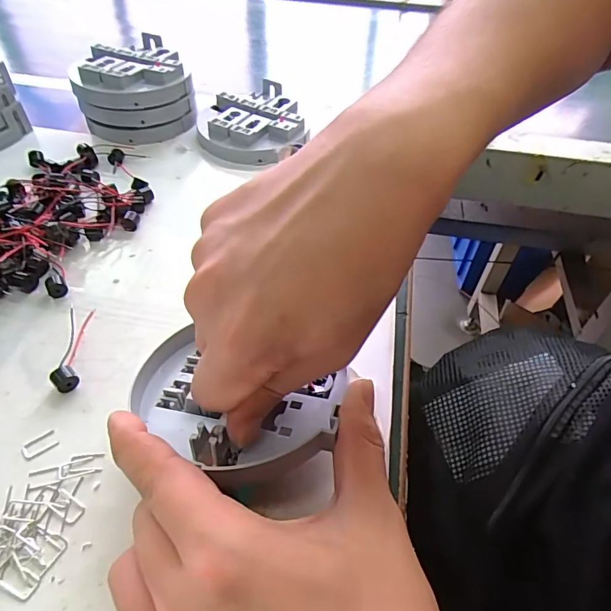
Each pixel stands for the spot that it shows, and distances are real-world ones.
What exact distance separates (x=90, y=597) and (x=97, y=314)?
0.509 feet

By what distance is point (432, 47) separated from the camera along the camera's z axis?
190 millimetres

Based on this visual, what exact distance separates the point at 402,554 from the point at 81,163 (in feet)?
1.203

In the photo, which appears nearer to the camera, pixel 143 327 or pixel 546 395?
pixel 143 327

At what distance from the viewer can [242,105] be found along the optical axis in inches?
16.38

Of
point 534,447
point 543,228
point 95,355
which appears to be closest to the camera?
point 95,355

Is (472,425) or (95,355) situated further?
(472,425)

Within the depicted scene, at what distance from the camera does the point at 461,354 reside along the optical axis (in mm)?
396

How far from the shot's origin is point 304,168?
168 millimetres

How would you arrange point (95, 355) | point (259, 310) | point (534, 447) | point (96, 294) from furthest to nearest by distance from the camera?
1. point (534, 447)
2. point (96, 294)
3. point (95, 355)
4. point (259, 310)

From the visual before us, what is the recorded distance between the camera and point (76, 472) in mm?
214

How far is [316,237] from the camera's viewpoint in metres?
0.156

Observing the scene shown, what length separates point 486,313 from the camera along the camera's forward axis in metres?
1.119

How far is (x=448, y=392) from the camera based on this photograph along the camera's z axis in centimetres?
37.3

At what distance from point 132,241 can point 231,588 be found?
0.254 meters

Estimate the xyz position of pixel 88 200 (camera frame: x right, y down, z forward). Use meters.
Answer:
(-0.163, -0.079, 0.337)

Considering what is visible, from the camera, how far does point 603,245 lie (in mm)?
707

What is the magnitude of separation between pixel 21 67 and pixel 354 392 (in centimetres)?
262.4

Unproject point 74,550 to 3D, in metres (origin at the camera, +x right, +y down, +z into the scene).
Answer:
(-0.100, 0.106, 0.193)

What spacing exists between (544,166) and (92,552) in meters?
0.465

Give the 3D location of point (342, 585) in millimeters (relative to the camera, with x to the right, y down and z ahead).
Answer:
(11, 85, 136)

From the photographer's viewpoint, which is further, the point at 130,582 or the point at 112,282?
the point at 112,282

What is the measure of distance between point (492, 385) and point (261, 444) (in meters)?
0.234
